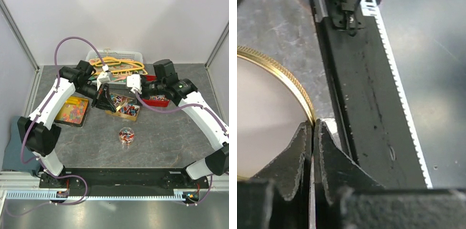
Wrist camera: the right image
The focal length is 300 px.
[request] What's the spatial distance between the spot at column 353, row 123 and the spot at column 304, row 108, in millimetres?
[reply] 354 millimetres
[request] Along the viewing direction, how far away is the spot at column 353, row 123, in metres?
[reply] 0.489 metres
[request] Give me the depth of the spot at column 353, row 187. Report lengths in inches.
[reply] 3.0 inches
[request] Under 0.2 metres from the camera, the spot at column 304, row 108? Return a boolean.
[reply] true
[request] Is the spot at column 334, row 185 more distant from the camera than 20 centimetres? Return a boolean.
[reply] false
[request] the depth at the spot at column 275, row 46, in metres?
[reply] 0.464 metres
